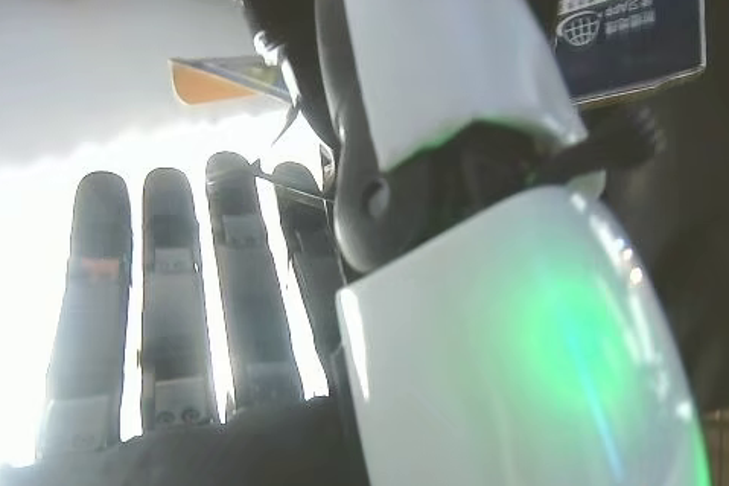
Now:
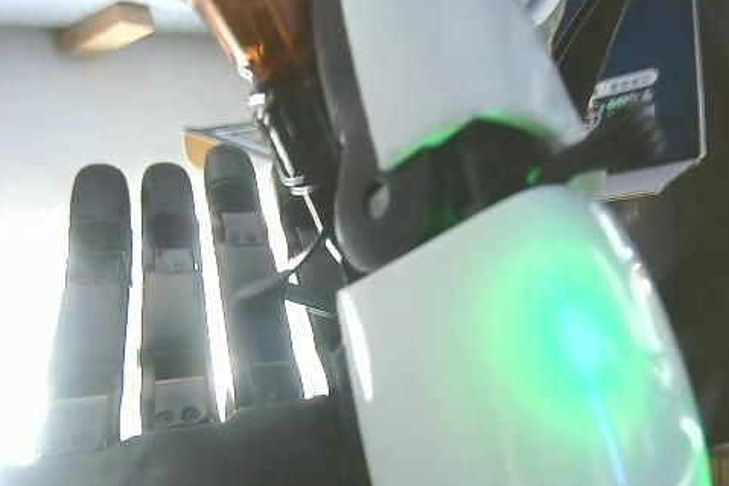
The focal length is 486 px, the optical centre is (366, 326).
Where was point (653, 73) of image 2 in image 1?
out of view
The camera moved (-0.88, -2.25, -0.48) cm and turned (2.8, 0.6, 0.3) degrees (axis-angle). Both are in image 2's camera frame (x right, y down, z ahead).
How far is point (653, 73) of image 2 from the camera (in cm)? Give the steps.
Match in image 1: out of view, so can't triangulate
Depth by eye: about 19.7 cm
